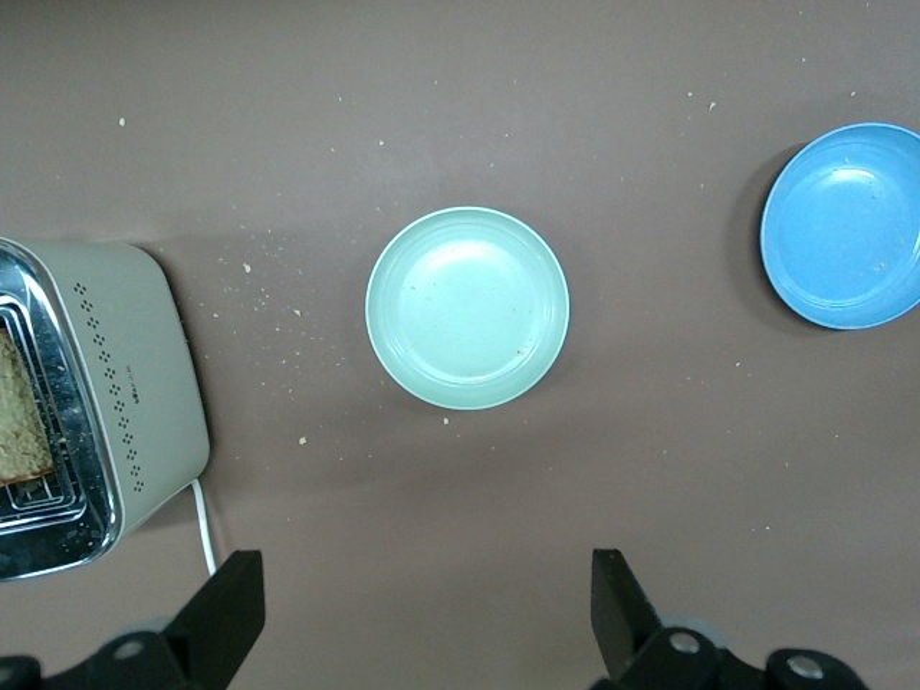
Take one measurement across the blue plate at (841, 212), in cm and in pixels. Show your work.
Actual size ≈ 19.1 cm
Edges: (840, 130), (840, 328)
Size in pixels = 328 - 130 = 198 px
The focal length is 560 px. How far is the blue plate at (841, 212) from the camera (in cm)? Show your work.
Distance = focal length * actual size / size in pixels = 560 * 19.1 / 198 = 54.0 cm
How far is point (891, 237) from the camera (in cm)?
55.1
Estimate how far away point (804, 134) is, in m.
0.542
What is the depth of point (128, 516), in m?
0.420
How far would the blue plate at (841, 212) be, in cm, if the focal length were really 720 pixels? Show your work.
Distance = focal length * actual size / size in pixels = 720 * 19.1 / 198 = 69.5 cm
